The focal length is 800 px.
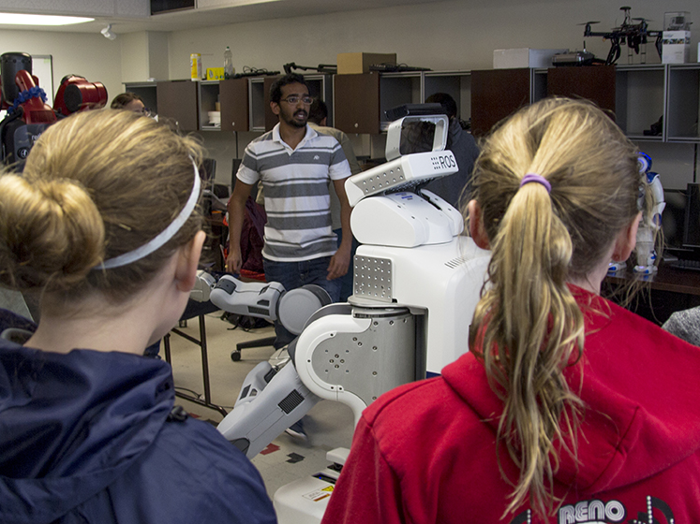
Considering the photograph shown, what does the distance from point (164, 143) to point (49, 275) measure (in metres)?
0.17

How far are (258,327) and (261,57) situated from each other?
2.53 meters

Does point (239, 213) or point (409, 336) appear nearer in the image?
point (409, 336)

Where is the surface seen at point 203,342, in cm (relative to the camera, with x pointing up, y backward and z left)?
(-38, -369, 68)

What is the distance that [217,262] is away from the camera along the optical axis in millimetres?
5352

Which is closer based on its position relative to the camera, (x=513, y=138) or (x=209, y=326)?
(x=513, y=138)

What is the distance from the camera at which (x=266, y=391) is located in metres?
1.94

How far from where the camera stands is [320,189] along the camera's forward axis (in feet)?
11.9

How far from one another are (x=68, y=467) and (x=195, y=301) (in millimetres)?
2539

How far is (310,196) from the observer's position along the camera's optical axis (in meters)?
3.61

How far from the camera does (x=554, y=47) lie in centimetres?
474

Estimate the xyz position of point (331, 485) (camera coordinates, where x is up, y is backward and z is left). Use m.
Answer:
(-0.60, -2.13, 0.05)

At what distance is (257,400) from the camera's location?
6.38ft

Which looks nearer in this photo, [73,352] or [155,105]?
[73,352]

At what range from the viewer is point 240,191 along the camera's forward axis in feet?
12.5

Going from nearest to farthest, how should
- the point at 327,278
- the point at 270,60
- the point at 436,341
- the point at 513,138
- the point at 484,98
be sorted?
the point at 513,138, the point at 436,341, the point at 327,278, the point at 484,98, the point at 270,60

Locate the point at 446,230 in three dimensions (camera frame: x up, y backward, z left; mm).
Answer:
(71, -1811, -216)

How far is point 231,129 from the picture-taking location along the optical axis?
19.8 ft

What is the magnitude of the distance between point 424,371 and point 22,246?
1.21 m

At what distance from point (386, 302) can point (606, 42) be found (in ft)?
10.9

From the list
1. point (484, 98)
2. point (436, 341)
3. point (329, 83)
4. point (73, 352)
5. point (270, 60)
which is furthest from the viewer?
point (270, 60)

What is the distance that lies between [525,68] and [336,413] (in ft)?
6.88

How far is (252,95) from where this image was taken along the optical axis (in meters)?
5.91
